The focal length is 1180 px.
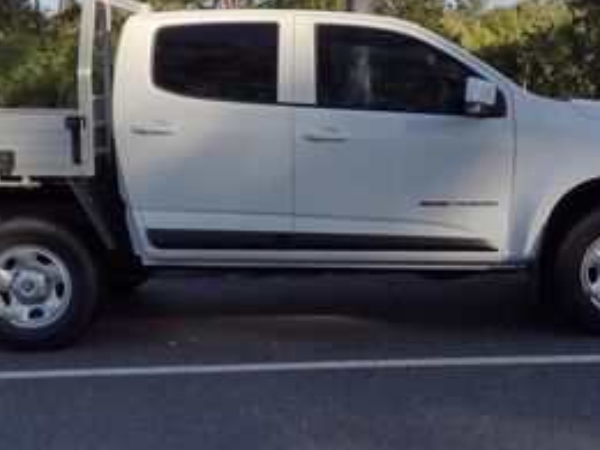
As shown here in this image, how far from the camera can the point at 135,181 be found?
7.03 metres

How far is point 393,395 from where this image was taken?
5899 millimetres

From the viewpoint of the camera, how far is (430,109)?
6.99 m

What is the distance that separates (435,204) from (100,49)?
8.30 ft

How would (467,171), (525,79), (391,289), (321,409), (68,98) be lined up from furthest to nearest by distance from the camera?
(525,79) → (68,98) → (391,289) → (467,171) → (321,409)

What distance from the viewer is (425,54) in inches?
276

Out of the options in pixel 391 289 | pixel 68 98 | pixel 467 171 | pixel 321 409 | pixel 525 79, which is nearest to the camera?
pixel 321 409

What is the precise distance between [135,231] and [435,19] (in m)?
21.2

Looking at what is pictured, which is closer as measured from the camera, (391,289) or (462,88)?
(462,88)

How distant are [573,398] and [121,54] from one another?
10.9ft

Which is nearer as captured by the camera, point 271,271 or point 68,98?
point 271,271

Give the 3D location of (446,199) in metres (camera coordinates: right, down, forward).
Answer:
(0.87, -0.15, 6.95)

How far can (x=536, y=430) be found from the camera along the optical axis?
525cm

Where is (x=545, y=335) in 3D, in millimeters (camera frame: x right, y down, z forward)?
(1488, 670, 7107)

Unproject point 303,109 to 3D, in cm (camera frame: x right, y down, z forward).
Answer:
(2, -68, 698)

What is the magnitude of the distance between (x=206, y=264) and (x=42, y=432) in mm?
1950

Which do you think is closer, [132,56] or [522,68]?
[132,56]

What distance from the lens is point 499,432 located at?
5.24 metres

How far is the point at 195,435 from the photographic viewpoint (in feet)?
17.5

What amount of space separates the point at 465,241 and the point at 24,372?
8.66 feet

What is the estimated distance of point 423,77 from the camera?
7.02 meters

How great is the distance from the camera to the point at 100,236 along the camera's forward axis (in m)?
7.14

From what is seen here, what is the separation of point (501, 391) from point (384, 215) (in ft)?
4.94
